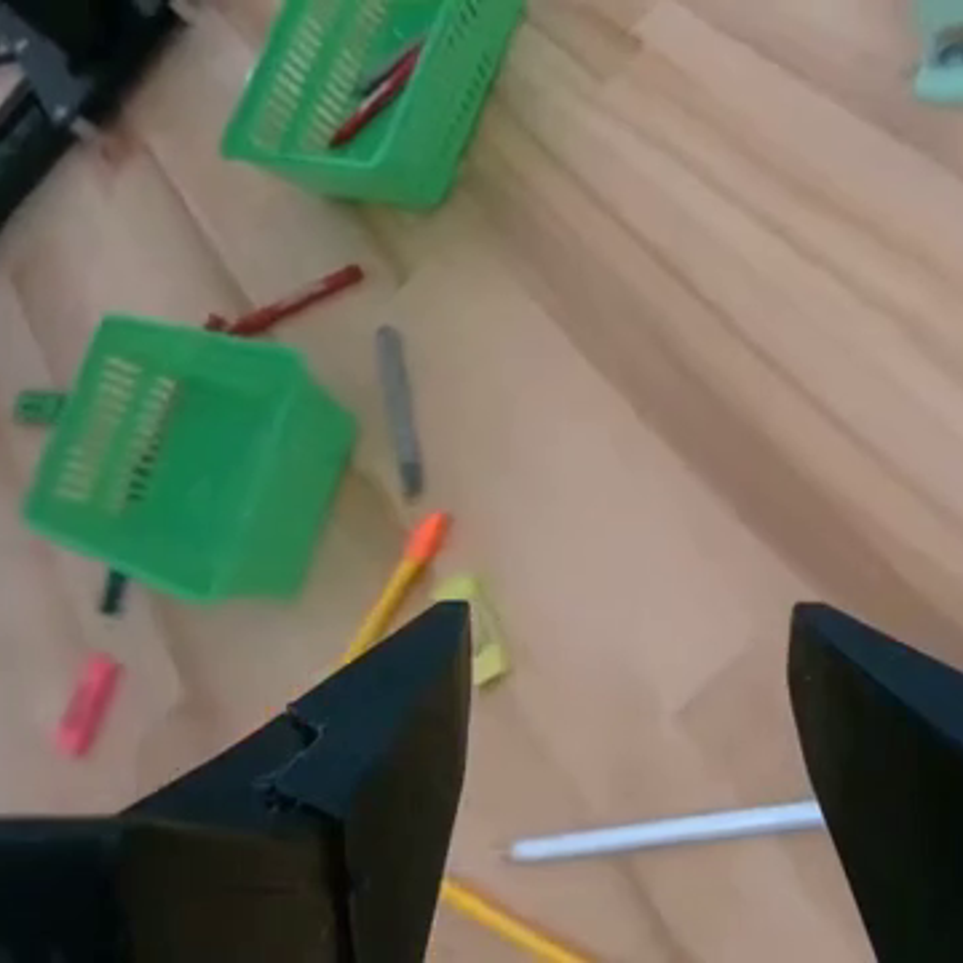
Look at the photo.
[request] Looking at the image, how far left or right of the fingertips is the green bin at 199,445?
[A] right: 199 mm
[B] left: 199 mm
[reply] [B]
[request] The pink eraser left of the gripper?
[A] No
[B] Yes
[reply] [B]
[request] vertical offset, wrist-cam image, gripper line to the pink eraser
[A] up: 190 mm
[B] down: 190 mm
[reply] [B]
[request] Tell me the along-axis distance from the gripper's tips to the pink eraser.
[A] 281 mm
[B] 474 mm
[reply] [A]
